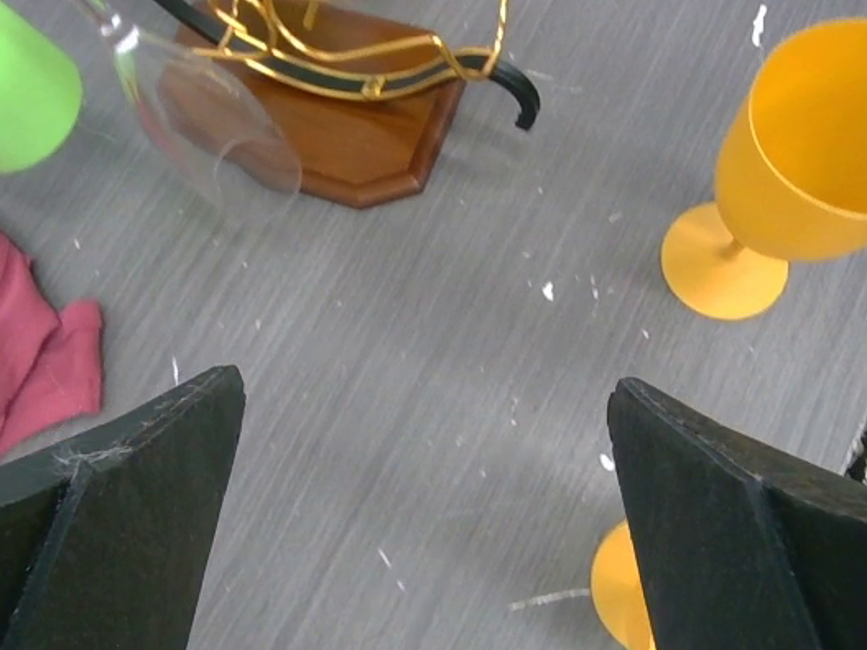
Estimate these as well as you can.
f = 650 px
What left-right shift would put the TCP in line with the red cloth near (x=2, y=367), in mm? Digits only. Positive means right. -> -268
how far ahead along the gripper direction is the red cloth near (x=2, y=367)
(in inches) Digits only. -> 5.6
